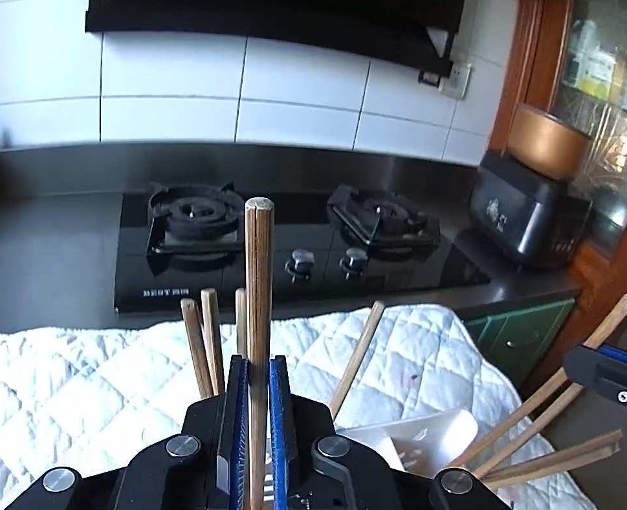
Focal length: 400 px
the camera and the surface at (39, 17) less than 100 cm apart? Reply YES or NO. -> YES.
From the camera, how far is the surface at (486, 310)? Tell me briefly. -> 76.3 cm, roughly.
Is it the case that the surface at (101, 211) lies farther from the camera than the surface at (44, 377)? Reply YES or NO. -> YES.
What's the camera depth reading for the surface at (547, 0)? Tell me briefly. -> It's roughly 91.2 cm from the lens.
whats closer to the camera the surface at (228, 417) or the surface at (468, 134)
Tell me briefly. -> The surface at (228, 417) is nearer the lens.
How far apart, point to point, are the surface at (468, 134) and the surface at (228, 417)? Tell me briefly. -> About 130.3 cm, straight-line.
